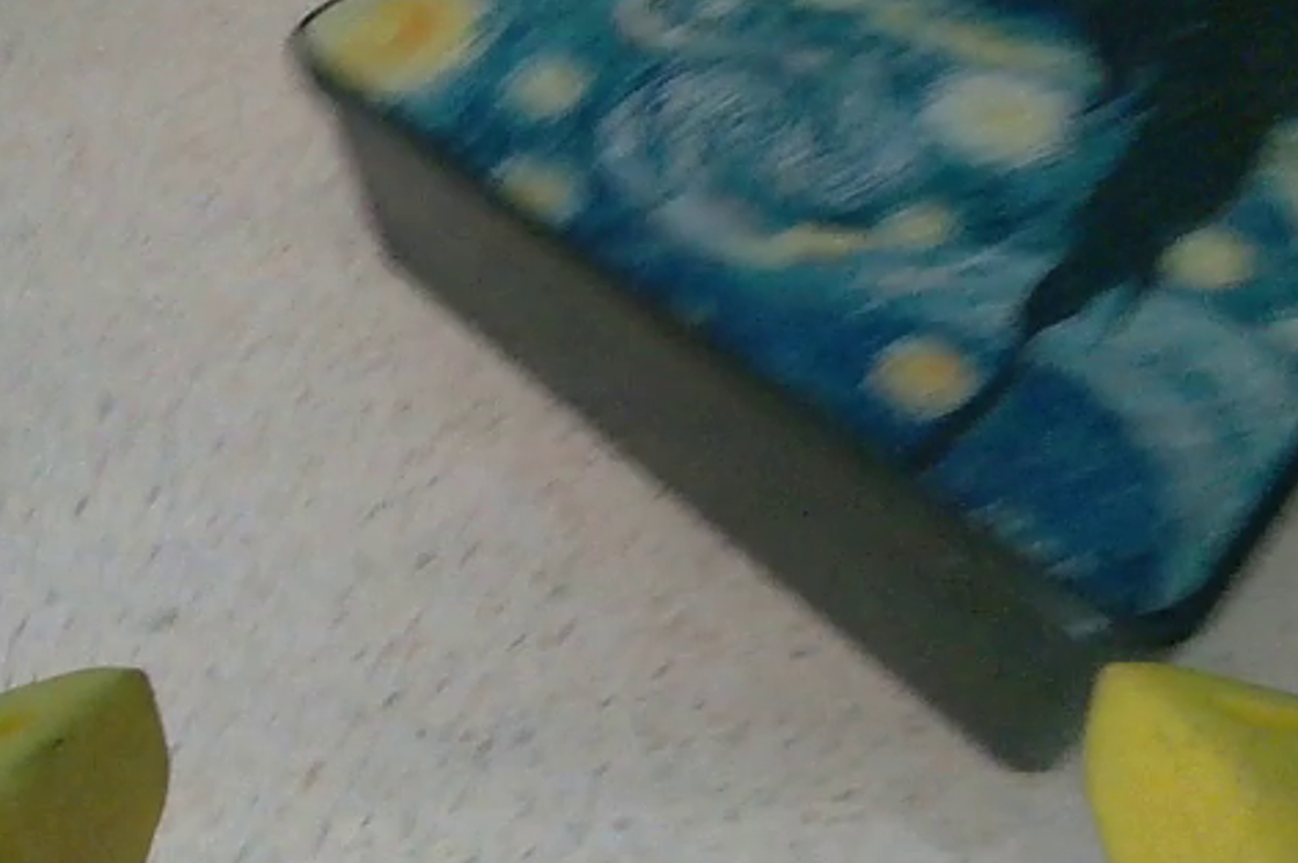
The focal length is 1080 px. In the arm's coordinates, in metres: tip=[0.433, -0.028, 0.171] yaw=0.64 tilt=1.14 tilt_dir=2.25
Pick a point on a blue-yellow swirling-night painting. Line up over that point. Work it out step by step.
Blue-yellow swirling-night painting: at (1057, 188)
Spot straight below the gripper: below the image
Offset right in the image ≈ 0.085 m
Offset up in the image ≈ 0.130 m
Image right, in the arm's axes = (cos(yaw), sin(yaw)) = (cos(0.64), sin(0.64)) = (0.802, 0.597)
Image up, in the arm's axes = (-sin(yaw), cos(yaw)) = (-0.597, 0.802)
Move = offset right × image right + offset up × image up = 0.085 × (0.802, 0.597) + 0.130 × (-0.597, 0.802) = (-0.009, 0.155) m
Goal = tip + move = (0.433, -0.028) + (-0.009, 0.155) = (0.424, 0.127) m
Distance to move = √((-0.009)² + 0.155²) = 0.155 m
Lined up to begin with (within 0.02 m)? 0.155 ≥ 0.02, so no
